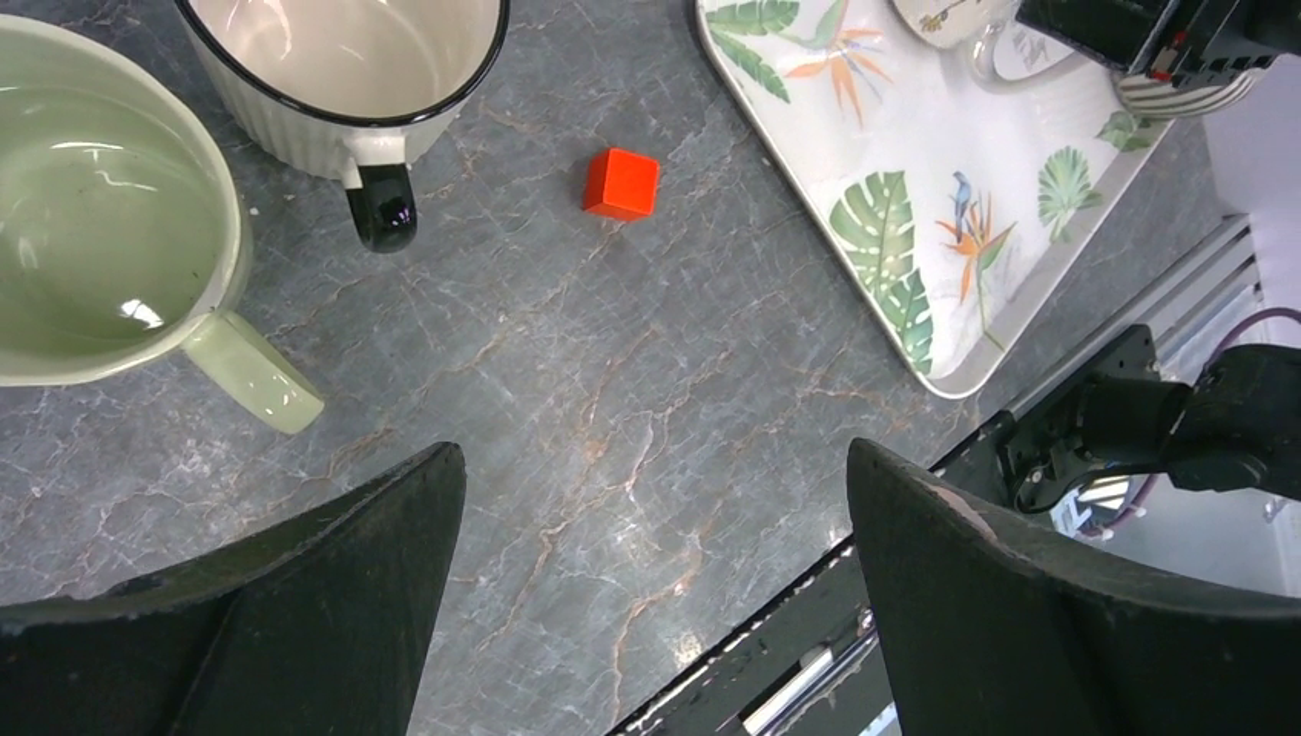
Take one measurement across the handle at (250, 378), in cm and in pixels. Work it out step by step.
Actual size ≈ 1.7 cm
Endpoints: (233, 396), (277, 351)
Size in the image = √((277 − 233)² + (396 − 351)²) = 63 px
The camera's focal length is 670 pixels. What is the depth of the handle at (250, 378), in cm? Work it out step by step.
Distance from the camera = focal length × actual size / size in the image = 670 × 1.7 / 63 = 18.1 cm
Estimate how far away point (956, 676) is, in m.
0.093
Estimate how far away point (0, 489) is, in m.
0.223
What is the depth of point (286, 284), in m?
0.259
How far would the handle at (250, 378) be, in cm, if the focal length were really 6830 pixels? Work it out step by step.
Distance from the camera = focal length × actual size / size in the image = 6830 × 1.7 / 63 = 184.3 cm
